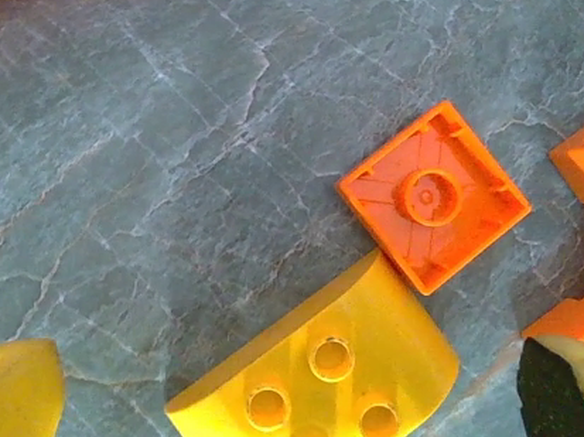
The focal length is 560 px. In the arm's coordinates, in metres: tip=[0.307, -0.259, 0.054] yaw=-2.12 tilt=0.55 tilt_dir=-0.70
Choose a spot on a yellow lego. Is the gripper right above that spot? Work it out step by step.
Yellow lego: at (347, 375)
Spot straight below the gripper: (275, 337)
Offset right in the picture ≈ 0.014 m
Offset up in the picture ≈ -0.007 m
Picture right, in the arm's axes = (cos(yaw), sin(yaw)) = (cos(-2.12), sin(-2.12)) = (-0.522, -0.853)
Picture up, in the arm's axes = (-sin(yaw), cos(yaw)) = (0.853, -0.522)
Move = offset right × picture right + offset up × picture up = 0.014 × (-0.522, -0.853) + (-0.007) × (0.853, -0.522) = (-0.013, -0.008) m
New position = tip + move = (0.307, -0.259) + (-0.013, -0.008) = (0.294, -0.267) m
Length of the move = √((-0.013)² + (-0.008)²) = 0.015 m
Lined up (within 0.02 m)? 0.015 < 0.02, so yes
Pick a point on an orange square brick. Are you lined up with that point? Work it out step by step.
Orange square brick: at (431, 195)
Spot straight below the gripper: (275, 337)
Offset right in the picture ≈ 0.037 m
Offset up in the picture ≈ 0.029 m
Picture right, in the arm's axes = (cos(yaw), sin(yaw)) = (cos(-2.12), sin(-2.12)) = (-0.522, -0.853)
Picture up, in the arm's axes = (-sin(yaw), cos(yaw)) = (0.853, -0.522)
Move = offset right × picture right + offset up × picture up = 0.037 × (-0.522, -0.853) + 0.029 × (0.853, -0.522) = (0.005, -0.047) m
New position = tip + move = (0.307, -0.259) + (0.005, -0.047) = (0.312, -0.306) m
Length of the move = √(0.005² + (-0.047)²) = 0.047 m
Lined up (within 0.02 m)? 0.047 ≥ 0.02, so no
